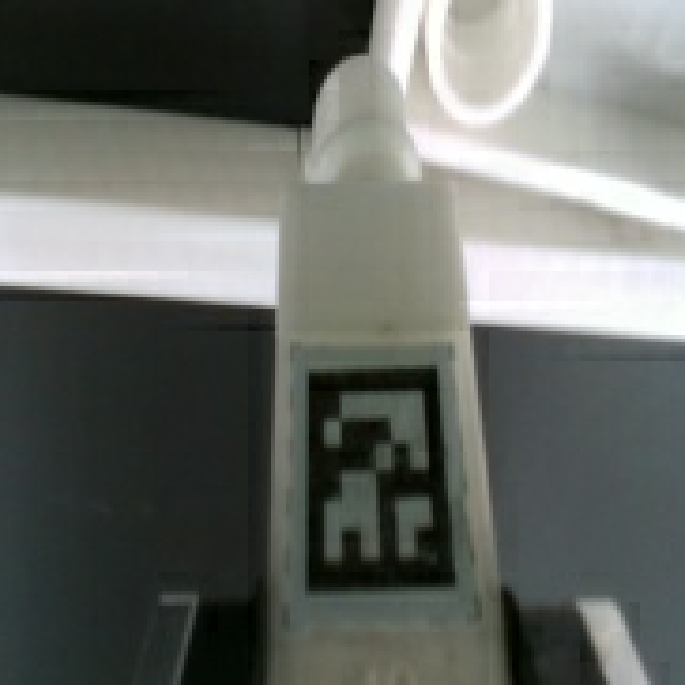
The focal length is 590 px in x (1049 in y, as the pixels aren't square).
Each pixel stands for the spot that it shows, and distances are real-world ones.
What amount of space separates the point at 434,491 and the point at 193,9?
139 millimetres

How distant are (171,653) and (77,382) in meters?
0.194

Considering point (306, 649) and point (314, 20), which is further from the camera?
point (314, 20)

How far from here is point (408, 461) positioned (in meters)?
0.078

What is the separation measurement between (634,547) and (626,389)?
73mm

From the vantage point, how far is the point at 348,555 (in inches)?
2.94

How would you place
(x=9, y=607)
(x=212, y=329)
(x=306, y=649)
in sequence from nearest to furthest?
(x=306, y=649) → (x=212, y=329) → (x=9, y=607)

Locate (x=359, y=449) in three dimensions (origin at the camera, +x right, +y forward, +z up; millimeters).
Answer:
(2, 79, -8)

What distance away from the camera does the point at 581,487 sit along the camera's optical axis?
28.9cm

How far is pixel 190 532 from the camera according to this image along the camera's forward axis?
289mm

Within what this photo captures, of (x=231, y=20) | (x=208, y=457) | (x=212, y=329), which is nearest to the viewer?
(x=231, y=20)

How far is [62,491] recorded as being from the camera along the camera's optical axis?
0.274 m

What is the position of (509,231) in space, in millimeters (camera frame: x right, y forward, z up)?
(53, 189, 20)

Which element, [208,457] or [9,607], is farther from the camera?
[9,607]

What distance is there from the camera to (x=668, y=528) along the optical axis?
0.305 m

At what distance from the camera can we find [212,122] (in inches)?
7.75

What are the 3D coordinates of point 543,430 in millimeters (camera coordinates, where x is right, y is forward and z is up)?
(92, 271, -23)

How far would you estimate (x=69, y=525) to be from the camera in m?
0.283

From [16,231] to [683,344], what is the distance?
0.253 meters

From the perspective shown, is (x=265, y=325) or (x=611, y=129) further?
(x=265, y=325)

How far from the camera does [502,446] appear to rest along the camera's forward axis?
274 millimetres

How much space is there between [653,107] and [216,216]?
0.151 m
